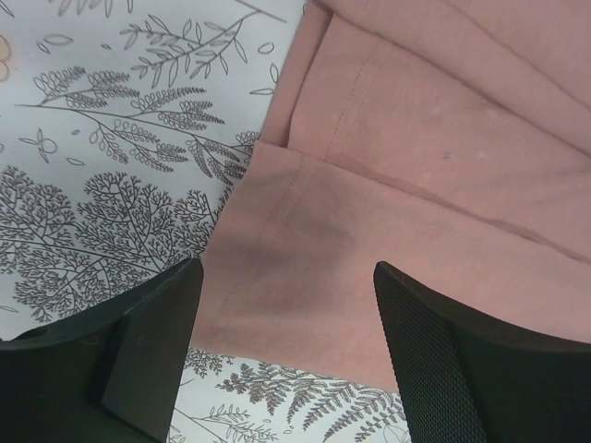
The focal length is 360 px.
Compute the depth of point x=260, y=293 in camera coordinates. Measure in centimeters. Round it. Spell it out. eighteen centimetres
Compute the depth of point x=374, y=136 in camera coordinates. Measure in centimeters. Round it. Spell it out. sixteen centimetres
Compute the depth of point x=584, y=149 in camera coordinates. Measure in centimeters. Round it. Spell it out. seventeen centimetres
Compute the depth of point x=73, y=93 in camera coordinates. Measure in centimeters. Round it. Spell it out. fourteen centimetres
Compute the depth of point x=493, y=146 in camera coordinates. Measure in centimeters. Round it. Spell it out. sixteen centimetres
